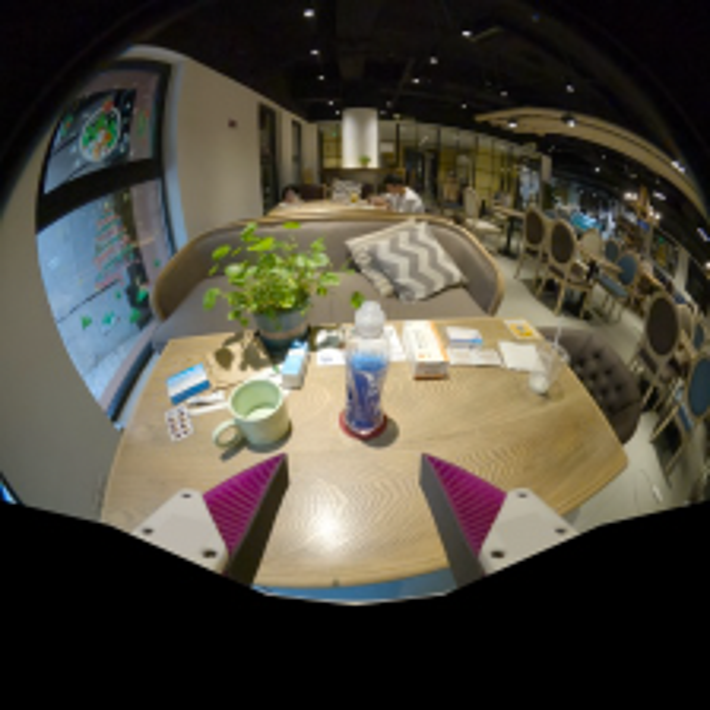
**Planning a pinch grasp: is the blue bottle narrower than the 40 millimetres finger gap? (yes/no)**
No.

